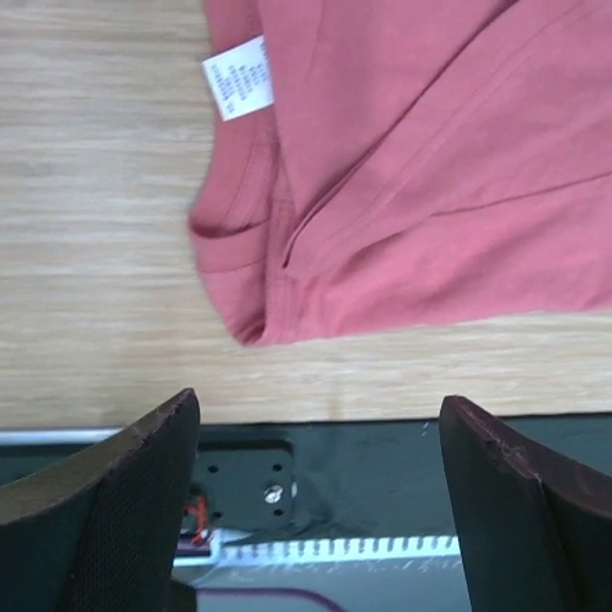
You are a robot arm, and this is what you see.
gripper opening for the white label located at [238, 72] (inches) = 1
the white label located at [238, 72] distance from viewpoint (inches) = 9
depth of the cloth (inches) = 11
